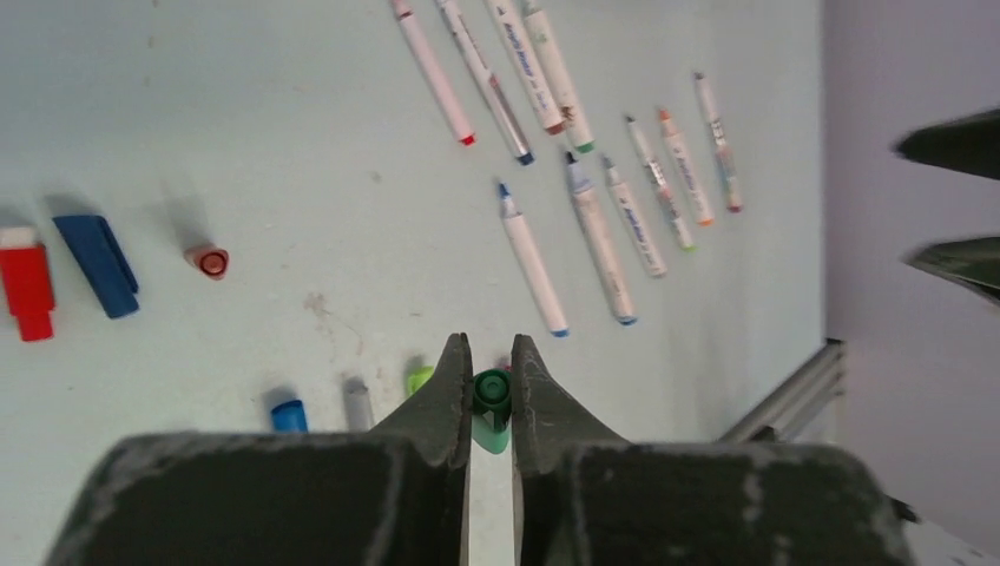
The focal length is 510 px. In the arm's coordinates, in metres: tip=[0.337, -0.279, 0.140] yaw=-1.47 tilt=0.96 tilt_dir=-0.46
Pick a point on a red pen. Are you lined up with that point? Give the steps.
Red pen: at (22, 252)
Where the gripper would land if lowered vertically: (338, 295)
Error right in the image ≈ -0.113 m
Error up in the image ≈ 0.026 m
Image right, in the arm's axes = (cos(yaw), sin(yaw)) = (cos(-1.47), sin(-1.47)) = (0.101, -0.995)
Image up, in the arm's axes = (-sin(yaw), cos(yaw)) = (0.995, 0.101)
Move = error right × image right + error up × image up = -0.113 × (0.101, -0.995) + 0.026 × (0.995, 0.101) = (0.014, 0.115) m
Goal = tip + move = (0.337, -0.279) + (0.014, 0.115) = (0.351, -0.164) m
Length of the move = √(0.014² + 0.115²) = 0.116 m
Lined up (within 0.02 m)? 0.116 ≥ 0.02, so no
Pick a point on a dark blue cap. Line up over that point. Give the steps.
Dark blue cap: at (85, 229)
Where the gripper would land if lowered vertically: (338, 295)
Error right in the image ≈ -0.096 m
Error up in the image ≈ 0.034 m
Image right, in the arm's axes = (cos(yaw), sin(yaw)) = (cos(-1.47), sin(-1.47)) = (0.101, -0.995)
Image up, in the arm's axes = (-sin(yaw), cos(yaw)) = (0.995, 0.101)
Move = error right × image right + error up × image up = -0.096 × (0.101, -0.995) + 0.034 × (0.995, 0.101) = (0.024, 0.099) m
Goal = tip + move = (0.337, -0.279) + (0.024, 0.099) = (0.361, -0.180) m
Length of the move = √(0.024² + 0.099²) = 0.102 m
Lined up to begin with (within 0.02 m)? 0.102 ≥ 0.02, so no
